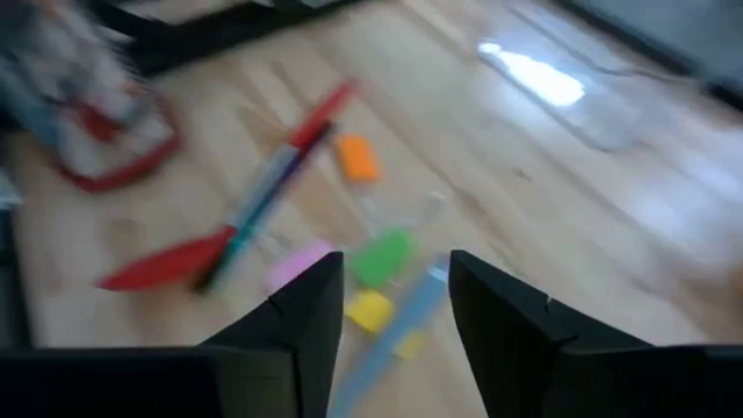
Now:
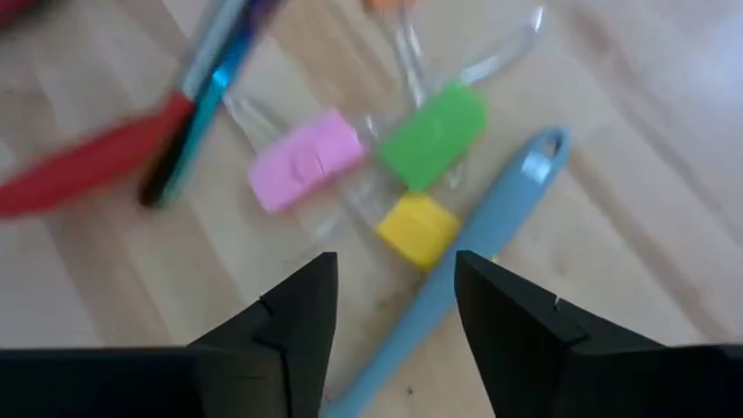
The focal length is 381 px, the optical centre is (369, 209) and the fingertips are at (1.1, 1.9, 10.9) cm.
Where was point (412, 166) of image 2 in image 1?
[368, 273]
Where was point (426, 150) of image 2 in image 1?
[377, 263]
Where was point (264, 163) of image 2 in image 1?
[276, 268]
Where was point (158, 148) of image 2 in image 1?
[208, 258]
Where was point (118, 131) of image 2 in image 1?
[184, 246]
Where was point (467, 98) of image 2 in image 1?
[402, 236]
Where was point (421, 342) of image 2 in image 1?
[372, 385]
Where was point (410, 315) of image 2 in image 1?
[365, 365]
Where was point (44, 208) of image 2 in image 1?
[135, 290]
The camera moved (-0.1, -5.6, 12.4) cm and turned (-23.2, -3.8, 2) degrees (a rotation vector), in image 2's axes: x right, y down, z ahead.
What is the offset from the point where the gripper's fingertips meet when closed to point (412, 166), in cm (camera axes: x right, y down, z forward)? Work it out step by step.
In image 1: (368, 273)
Lens distortion: small
Corrected for the turn = (368, 273) rotated by (23.2, 3.8, -2) degrees = (393, 116)
Disparity in y = 116 - 166 = -50 px
Pixels from centre = 116 - 209 = -93 px
Depth = (focal length * move down - pixels from centre * move ahead) / disparity = (381 * (-5.6) - (-93) * 12.4) / (-50) = (-2133.6 - (-1153.2)) / (-50) = -980.4 / (-50) = 19.6 cm
Right of the camera = (x - centre x) * depth / focal length = (412 - 369) * 19.6 / 381 = 2.2 cm
Down from the camera = (y - centre y) * depth / focal length = (166 - 209) * 19.6 / 381 = -2.2 cm
From the fingertips = (right, down, depth) - fingertips = (2.2, -2.2, 19.6) - (1.1, 1.9, 10.9) = (1.1, -4.1, 8.7) cm
Would the fingertips close on that exact spot? no
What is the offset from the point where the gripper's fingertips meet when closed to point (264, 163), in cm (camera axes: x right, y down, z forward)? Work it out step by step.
In image 1: (276, 268)
Lens distortion: small
Corrected for the turn = (276, 268) rotated by (23.2, 3.8, -2) degrees = (301, 114)
Disparity in y = 114 - 163 = -49 px
Pixels from centre = 114 - 209 = -95 px
Depth = (focal length * move down - pixels from centre * move ahead) / disparity = (381 * (-5.6) - (-95) * 12.4) / (-49) = (-2133.6 - (-1178)) / (-49) = -955.6 / (-49) = 19.5 cm
Right of the camera = (x - centre x) * depth / focal length = (264 - 369) * 19.5 / 381 = -5.4 cm
Down from the camera = (y - centre y) * depth / focal length = (163 - 209) * 19.5 / 381 = -2.4 cm
From the fingertips = (right, down, depth) - fingertips = (-5.4, -2.4, 19.5) - (1.1, 1.9, 10.9) = (-6.5, -4.3, 8.6) cm
Would the fingertips close on that exact spot? no
